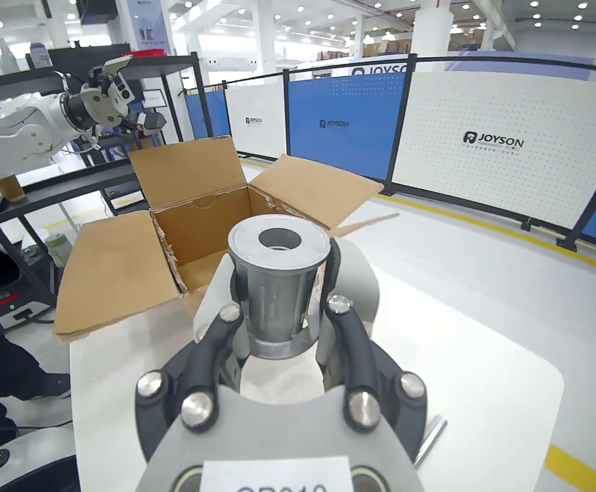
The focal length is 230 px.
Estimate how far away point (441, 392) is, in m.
0.29
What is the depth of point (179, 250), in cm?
51.7
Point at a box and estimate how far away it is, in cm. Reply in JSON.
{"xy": [131, 263], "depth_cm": 29.3}
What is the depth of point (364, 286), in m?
0.09
